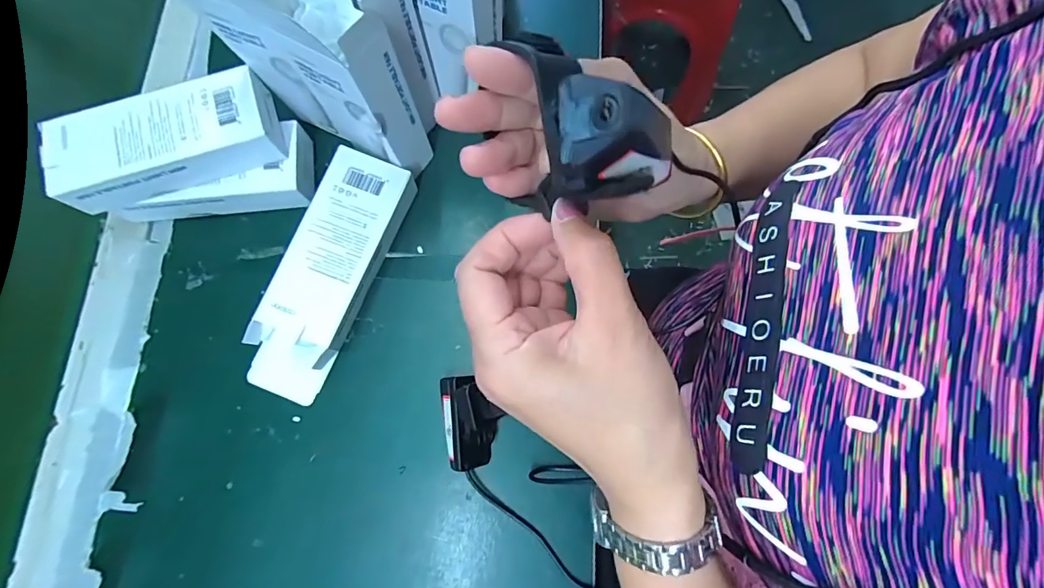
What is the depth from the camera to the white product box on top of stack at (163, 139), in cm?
37.0
